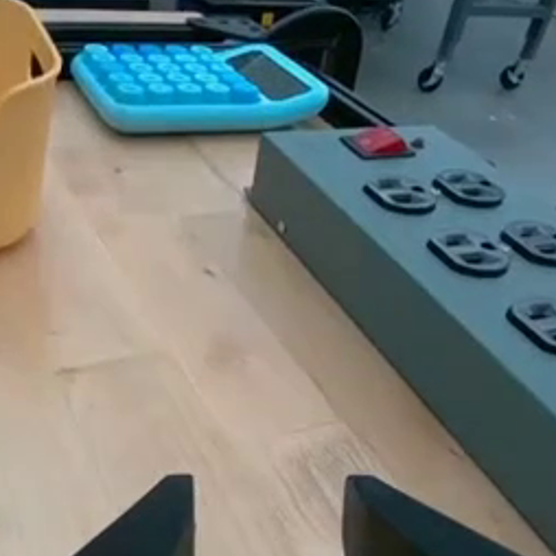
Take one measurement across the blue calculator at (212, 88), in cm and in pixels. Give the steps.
Physical size ≈ 15.9 cm
Opposite edges: (79, 88), (327, 88)
Apparent size = 327 - 79 = 248 px
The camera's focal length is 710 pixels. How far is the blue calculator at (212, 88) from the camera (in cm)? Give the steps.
Depth = focal length * physical size / apparent size = 710 * 15.9 / 248 = 45.5 cm
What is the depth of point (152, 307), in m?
0.301
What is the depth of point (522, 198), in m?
0.329
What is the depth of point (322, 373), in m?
0.280
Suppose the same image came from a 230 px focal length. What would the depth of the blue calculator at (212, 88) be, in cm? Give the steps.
Depth = focal length * physical size / apparent size = 230 * 15.9 / 248 = 14.7 cm
